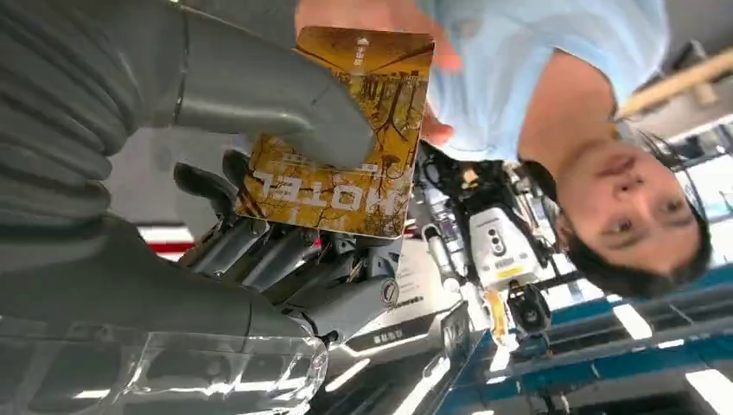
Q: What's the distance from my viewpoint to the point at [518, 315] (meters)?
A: 1.771 m
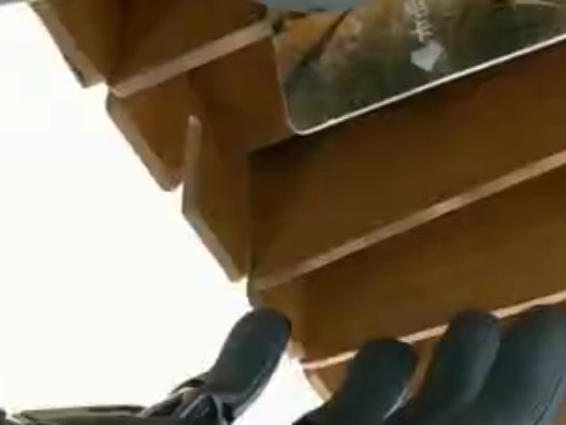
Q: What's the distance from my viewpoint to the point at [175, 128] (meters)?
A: 0.178 m
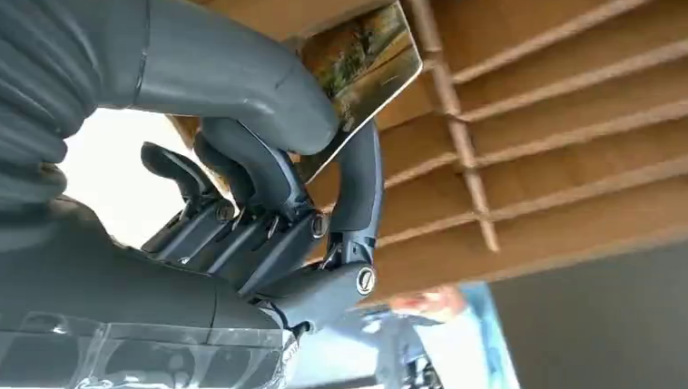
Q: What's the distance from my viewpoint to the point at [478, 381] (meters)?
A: 0.753 m
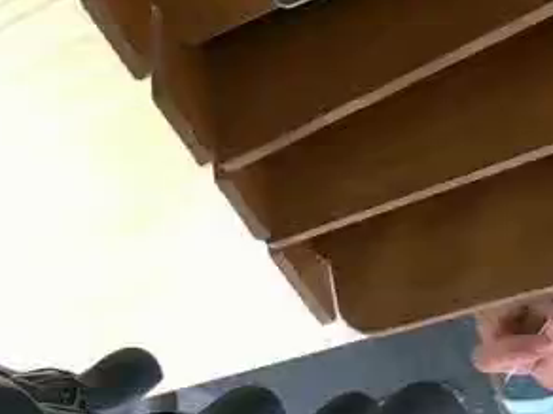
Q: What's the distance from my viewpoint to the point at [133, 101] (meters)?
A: 0.341 m
